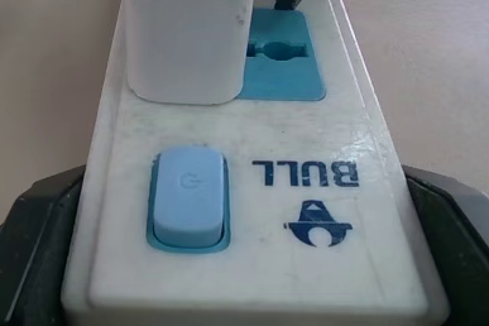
Operator: Jaw opening for the blue switch?
Robot: 1.3 cm
